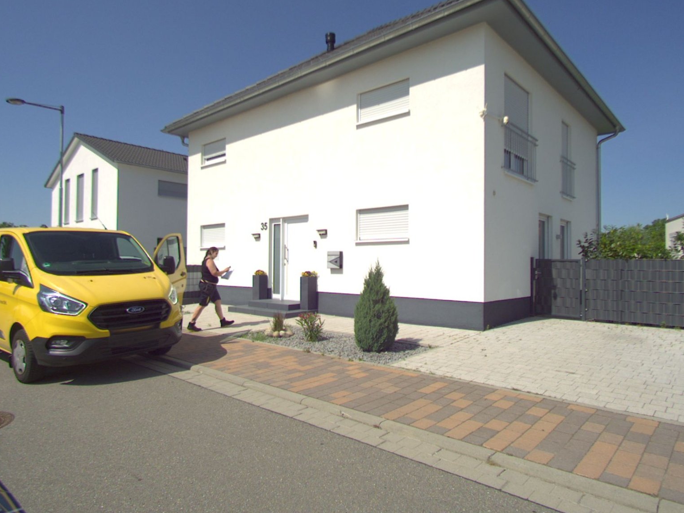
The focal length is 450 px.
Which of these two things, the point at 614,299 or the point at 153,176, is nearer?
the point at 614,299

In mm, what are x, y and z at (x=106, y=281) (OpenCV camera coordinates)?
(-3010, 305, 5607)

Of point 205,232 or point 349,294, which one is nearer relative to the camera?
point 349,294

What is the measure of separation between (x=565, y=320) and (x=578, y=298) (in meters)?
0.55

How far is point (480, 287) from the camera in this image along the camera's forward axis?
827 cm

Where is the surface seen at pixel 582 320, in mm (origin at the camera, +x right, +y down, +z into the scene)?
(4969, 1301, 9392)

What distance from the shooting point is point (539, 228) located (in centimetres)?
1044

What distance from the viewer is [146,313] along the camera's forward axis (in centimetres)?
571

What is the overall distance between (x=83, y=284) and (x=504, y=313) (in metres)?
7.32

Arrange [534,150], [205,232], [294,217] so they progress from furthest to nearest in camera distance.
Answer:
[205,232]
[294,217]
[534,150]

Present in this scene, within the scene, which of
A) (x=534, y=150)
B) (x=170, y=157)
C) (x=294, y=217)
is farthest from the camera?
(x=170, y=157)

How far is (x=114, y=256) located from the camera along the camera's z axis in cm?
748

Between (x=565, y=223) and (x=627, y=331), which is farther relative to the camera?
(x=565, y=223)

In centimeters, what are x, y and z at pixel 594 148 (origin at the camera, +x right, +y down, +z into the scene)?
(819, -342, 1465)

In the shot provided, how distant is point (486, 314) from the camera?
27.3 feet

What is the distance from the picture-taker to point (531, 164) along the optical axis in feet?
33.7

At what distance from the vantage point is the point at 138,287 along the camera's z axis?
5.79 metres

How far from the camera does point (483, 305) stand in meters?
8.26

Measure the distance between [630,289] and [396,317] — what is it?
207 inches

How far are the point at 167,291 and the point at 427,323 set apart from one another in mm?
5090

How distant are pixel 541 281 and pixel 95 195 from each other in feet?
63.9

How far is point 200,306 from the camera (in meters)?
8.88

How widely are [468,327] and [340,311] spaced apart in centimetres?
324
